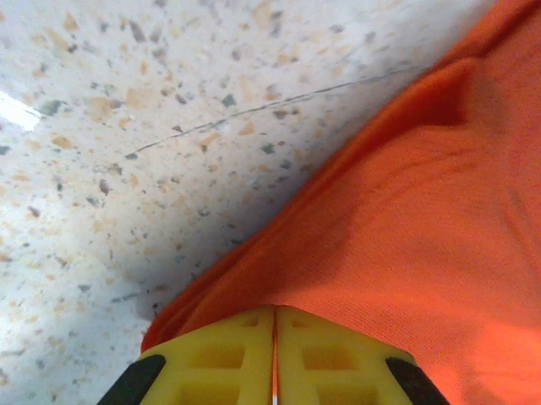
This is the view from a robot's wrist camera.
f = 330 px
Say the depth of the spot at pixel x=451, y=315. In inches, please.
The camera is 5.0 in from the spot at pixel x=451, y=315.
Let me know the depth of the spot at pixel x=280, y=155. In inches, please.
3.0 in from the camera.
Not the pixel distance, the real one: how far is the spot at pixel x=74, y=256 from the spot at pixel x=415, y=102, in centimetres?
I'd say 8.8 cm.
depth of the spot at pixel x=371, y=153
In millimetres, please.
Around 80 mm.
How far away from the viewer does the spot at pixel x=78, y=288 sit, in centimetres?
Maybe 8.2 cm.
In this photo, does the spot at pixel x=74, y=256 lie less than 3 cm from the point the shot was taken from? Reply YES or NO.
NO
